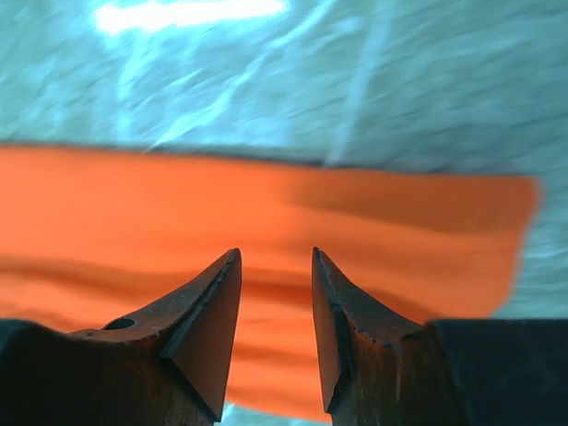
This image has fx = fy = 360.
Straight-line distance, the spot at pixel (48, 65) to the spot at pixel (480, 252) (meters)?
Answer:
Roughly 0.235 meters in a straight line.
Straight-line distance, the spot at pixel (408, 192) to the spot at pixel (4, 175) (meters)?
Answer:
Roughly 0.229 meters in a straight line.
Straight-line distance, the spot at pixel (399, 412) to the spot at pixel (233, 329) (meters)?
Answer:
Roughly 0.097 meters in a straight line.
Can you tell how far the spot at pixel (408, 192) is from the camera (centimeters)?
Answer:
The spot at pixel (408, 192) sits about 17.2 centimeters away.
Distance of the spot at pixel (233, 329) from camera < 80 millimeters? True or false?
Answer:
False
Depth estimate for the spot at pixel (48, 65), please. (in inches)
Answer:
It's 7.0 inches away.
